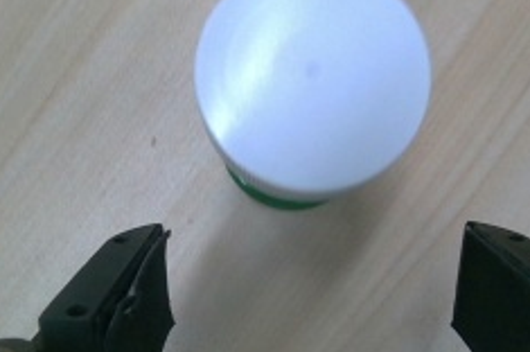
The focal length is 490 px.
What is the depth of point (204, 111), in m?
0.087
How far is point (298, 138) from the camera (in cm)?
8.6
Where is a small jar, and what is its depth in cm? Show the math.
Position in the image: (312, 80)
Endpoints: (203, 124), (421, 30)
Apparent span = sqrt((421 - 203)**2 + (124 - 30)**2) = 237 px
Actual span ~ 4.3 cm
Depth = focal length * actual span / apparent span = 490 * 4.3 / 237 = 8.9 cm
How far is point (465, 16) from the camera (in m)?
0.140
